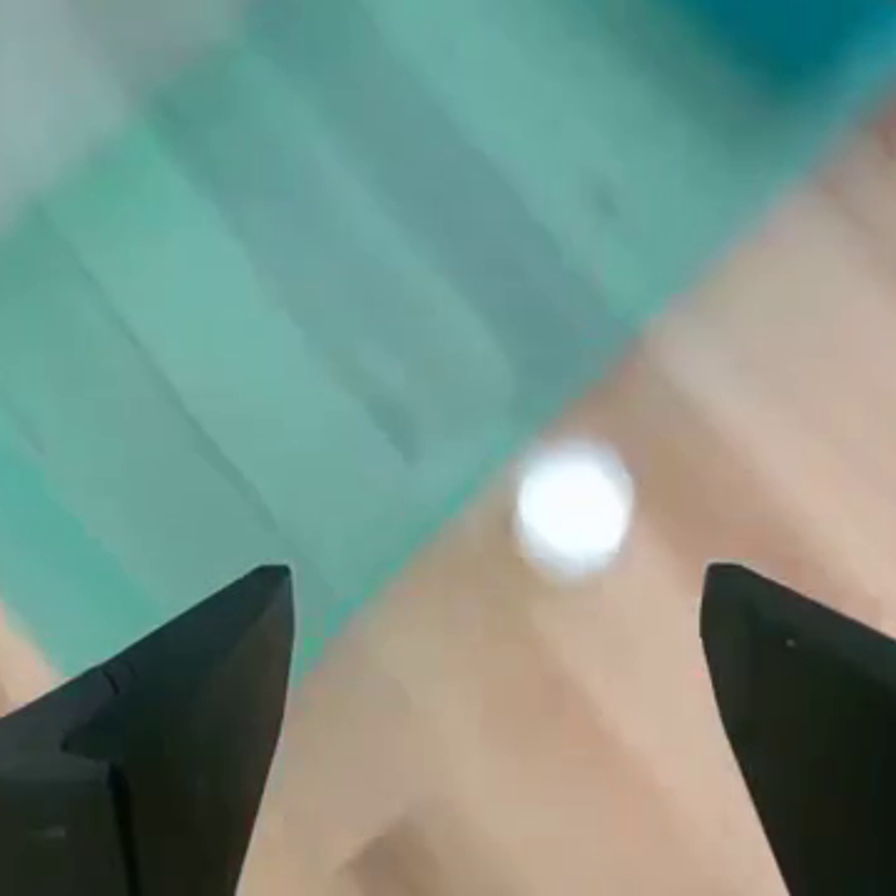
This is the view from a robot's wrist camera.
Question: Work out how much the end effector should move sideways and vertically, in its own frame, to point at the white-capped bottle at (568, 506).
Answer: right 1.6 inches, down 2.0 inches

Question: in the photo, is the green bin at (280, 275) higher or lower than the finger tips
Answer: higher

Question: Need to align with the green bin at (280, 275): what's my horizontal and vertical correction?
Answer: left 2.1 inches, up 0.6 inches

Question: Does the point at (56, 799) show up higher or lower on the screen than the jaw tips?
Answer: lower

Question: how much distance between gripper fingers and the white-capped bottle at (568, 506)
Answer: 6.1 inches

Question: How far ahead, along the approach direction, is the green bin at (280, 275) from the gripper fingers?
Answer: 7.1 inches

